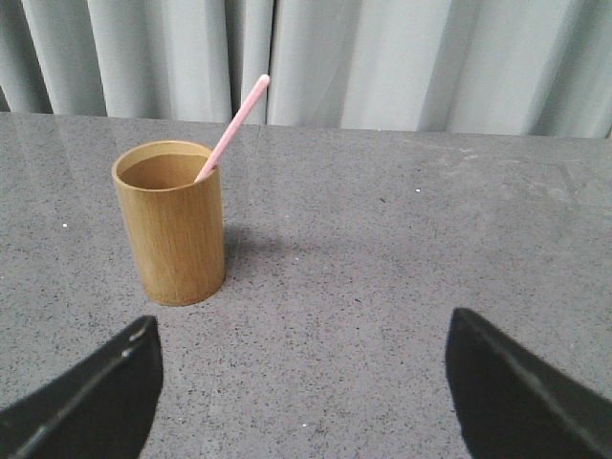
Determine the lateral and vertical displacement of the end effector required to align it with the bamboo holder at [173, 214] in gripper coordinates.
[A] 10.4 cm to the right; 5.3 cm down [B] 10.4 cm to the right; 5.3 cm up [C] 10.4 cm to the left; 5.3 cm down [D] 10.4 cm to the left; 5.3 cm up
C

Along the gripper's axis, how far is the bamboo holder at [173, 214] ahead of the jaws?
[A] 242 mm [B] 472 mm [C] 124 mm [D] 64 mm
A

